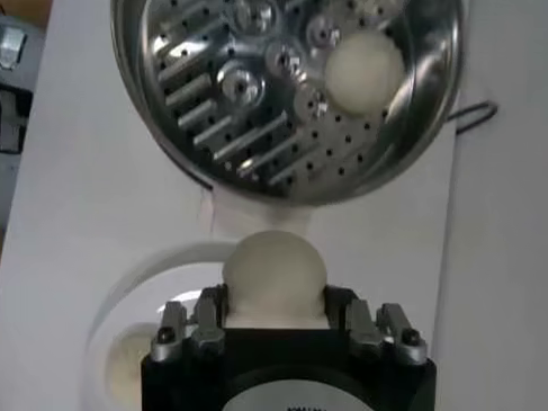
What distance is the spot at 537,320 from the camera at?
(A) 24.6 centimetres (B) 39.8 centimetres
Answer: B
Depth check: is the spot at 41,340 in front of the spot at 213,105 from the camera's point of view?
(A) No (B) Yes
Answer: A
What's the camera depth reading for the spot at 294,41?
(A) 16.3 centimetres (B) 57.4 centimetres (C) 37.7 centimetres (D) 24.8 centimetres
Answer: C
